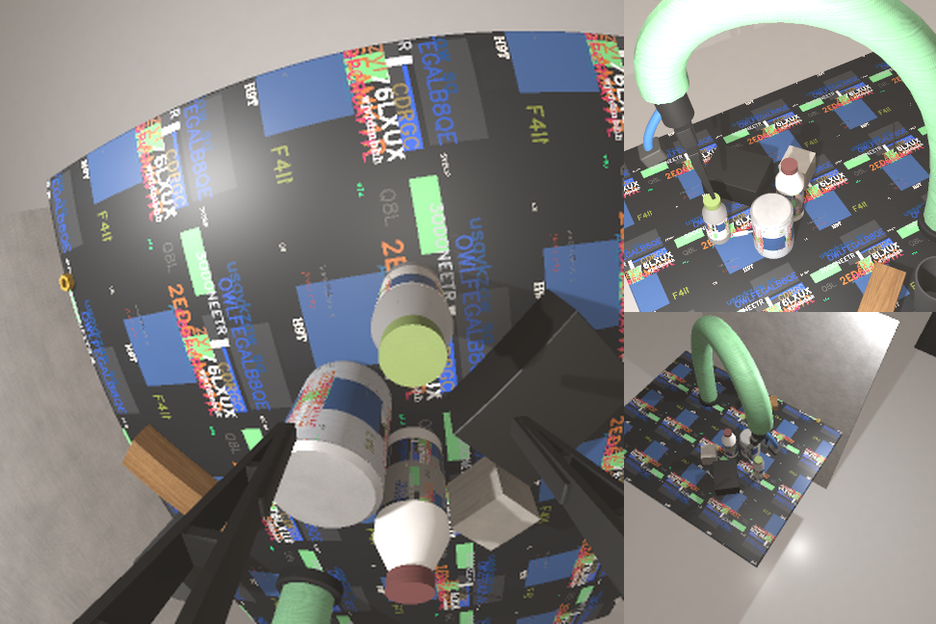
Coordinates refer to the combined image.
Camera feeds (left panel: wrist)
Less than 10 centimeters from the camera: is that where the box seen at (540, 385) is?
No
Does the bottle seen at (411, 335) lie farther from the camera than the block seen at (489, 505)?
No
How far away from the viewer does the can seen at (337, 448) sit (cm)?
Around 18.8 centimeters
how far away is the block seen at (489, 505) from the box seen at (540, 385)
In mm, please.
Around 113 millimeters
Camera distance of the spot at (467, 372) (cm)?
Around 26.8 centimeters
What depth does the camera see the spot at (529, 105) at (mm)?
Around 197 millimeters
